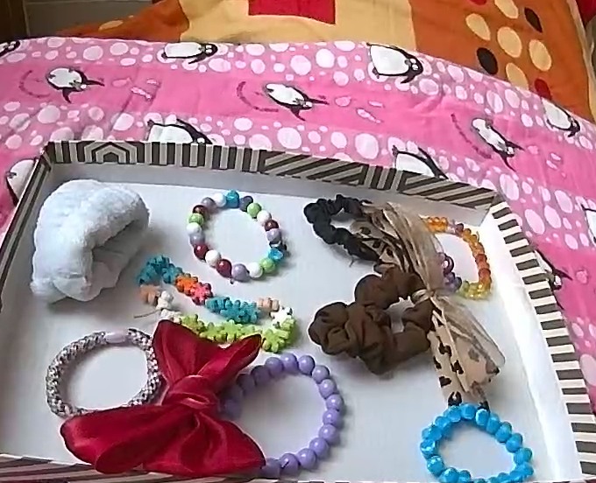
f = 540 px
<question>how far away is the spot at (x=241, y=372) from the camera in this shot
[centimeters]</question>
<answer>approx. 26.7 cm</answer>
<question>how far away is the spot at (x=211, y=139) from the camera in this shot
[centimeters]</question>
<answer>approx. 40.9 cm</answer>
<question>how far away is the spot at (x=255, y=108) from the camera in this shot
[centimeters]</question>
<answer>approx. 44.0 cm</answer>
